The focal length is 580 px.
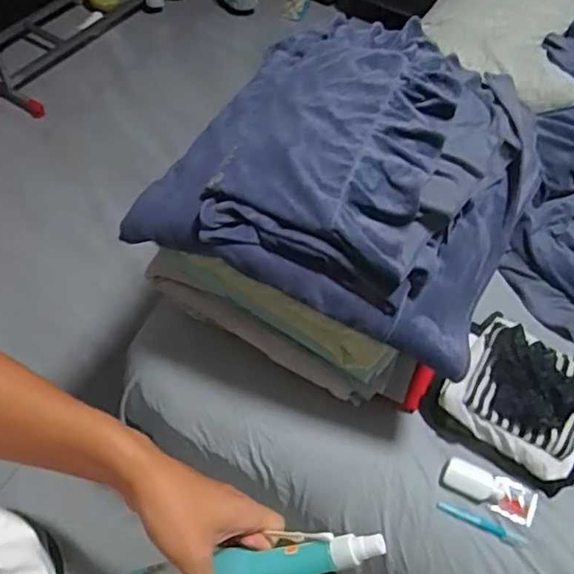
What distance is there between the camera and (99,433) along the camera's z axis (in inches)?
16.27

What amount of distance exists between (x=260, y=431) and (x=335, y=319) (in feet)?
0.989

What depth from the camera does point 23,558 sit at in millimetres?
437

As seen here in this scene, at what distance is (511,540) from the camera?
0.912 m

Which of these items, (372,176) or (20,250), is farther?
(20,250)

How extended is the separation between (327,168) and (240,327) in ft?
1.186

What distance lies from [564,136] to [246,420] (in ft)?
2.950

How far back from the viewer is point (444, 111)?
905mm

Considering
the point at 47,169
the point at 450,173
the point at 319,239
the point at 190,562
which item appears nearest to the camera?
the point at 190,562

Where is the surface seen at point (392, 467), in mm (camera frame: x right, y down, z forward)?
(176, 301, 959)

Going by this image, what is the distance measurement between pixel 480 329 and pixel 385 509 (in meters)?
0.380

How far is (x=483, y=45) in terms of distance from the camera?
1.404 m

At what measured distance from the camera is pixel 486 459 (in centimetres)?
97.5

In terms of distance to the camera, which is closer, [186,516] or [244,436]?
[186,516]

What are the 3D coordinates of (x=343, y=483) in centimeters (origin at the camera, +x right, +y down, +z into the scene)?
(9.5, 33.2, 97.1)

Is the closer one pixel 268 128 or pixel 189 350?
pixel 268 128

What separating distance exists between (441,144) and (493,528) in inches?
24.00

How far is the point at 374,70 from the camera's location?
3.103 ft

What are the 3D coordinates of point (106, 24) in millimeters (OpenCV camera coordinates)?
(-729, -1057, 2345)

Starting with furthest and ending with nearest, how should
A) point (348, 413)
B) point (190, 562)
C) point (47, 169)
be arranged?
point (47, 169) → point (348, 413) → point (190, 562)

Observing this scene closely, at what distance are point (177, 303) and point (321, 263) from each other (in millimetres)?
391

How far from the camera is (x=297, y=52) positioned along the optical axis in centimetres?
107.4

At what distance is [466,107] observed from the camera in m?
0.918
